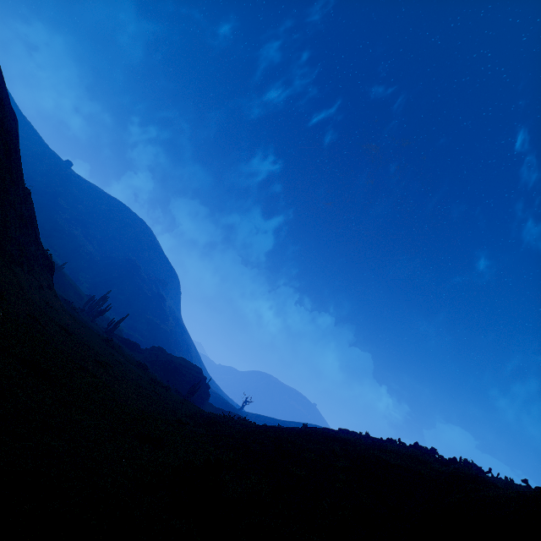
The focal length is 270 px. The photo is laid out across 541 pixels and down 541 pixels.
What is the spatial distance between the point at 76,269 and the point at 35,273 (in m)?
69.3

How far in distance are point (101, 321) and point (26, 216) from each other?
1870 inches

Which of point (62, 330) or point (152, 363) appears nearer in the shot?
point (62, 330)

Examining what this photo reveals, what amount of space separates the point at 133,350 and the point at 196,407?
33219 millimetres

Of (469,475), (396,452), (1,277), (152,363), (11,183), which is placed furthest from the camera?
(152,363)

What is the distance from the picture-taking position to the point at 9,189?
14766 millimetres

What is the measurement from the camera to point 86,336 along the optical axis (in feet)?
56.3

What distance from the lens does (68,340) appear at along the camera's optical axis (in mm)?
11406

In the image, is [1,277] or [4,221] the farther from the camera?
[4,221]

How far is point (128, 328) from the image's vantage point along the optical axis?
7431cm

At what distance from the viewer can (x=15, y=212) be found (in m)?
15.5

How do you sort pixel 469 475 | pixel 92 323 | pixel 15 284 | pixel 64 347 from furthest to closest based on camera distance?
1. pixel 92 323
2. pixel 15 284
3. pixel 64 347
4. pixel 469 475

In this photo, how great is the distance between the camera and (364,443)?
32.1ft

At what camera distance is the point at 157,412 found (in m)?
10.5

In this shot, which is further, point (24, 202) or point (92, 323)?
point (92, 323)

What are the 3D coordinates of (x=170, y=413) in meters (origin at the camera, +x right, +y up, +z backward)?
(-4.67, -6.68, -12.62)

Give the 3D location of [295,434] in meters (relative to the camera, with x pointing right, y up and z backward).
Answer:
(0.85, -5.59, -9.20)

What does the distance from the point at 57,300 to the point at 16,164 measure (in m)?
9.10

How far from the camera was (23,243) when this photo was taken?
1608cm

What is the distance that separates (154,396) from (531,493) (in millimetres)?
15679

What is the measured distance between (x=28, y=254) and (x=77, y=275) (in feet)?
223

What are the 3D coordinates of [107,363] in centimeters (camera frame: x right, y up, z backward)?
(-793, -455, -1319)

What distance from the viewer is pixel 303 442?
8.27m
